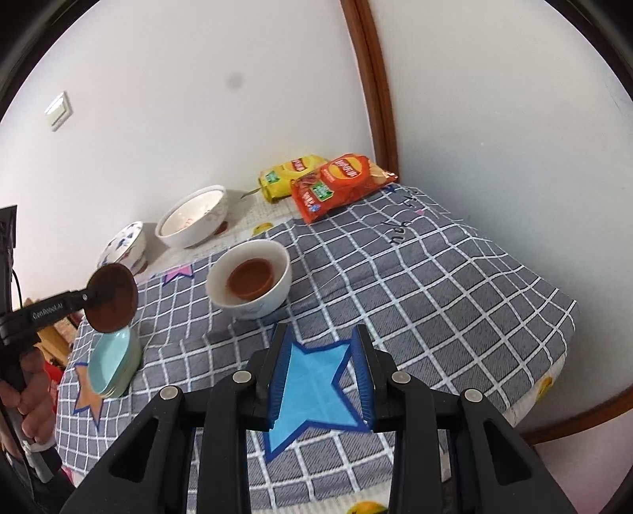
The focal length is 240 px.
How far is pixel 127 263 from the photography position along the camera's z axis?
1.470 ft

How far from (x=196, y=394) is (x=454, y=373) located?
0.24 metres

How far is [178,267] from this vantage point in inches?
17.47

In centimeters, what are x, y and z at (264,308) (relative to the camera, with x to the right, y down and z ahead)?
(-7.0, 4.8, 29.1)

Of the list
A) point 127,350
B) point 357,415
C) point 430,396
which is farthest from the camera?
point 127,350

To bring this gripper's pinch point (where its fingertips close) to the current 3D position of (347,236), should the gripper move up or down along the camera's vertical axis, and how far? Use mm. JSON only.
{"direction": "up", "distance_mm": 90}

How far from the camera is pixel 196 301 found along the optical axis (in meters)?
0.38

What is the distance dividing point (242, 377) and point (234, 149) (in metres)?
0.61

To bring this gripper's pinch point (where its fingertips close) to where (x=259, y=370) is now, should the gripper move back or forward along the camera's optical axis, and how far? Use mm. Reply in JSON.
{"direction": "back", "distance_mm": 46}

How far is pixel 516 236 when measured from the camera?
0.35 metres

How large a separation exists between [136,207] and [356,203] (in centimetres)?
59.2

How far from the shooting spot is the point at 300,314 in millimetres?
317

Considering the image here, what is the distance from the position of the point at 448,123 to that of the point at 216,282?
0.53 m

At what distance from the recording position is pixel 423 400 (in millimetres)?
64

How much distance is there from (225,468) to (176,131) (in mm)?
661

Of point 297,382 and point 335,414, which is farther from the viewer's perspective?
point 297,382

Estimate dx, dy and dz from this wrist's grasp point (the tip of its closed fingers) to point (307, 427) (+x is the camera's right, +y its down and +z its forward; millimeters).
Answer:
(-16, 128, 87)

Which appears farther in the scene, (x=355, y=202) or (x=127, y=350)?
(x=355, y=202)

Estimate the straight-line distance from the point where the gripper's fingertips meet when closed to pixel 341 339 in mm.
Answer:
158

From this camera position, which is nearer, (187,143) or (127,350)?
(127,350)

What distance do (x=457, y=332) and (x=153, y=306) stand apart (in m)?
0.51

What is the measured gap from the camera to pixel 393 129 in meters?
0.58

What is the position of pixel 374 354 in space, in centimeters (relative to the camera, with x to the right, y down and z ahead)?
(2.1, 3.4, 9.2)

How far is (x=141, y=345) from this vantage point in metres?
0.32

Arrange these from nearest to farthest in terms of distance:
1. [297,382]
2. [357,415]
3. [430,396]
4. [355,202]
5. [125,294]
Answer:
[430,396], [125,294], [357,415], [297,382], [355,202]

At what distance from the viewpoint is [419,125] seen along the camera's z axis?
474 millimetres

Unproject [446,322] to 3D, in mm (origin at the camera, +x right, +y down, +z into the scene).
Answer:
(149, 63, 258)
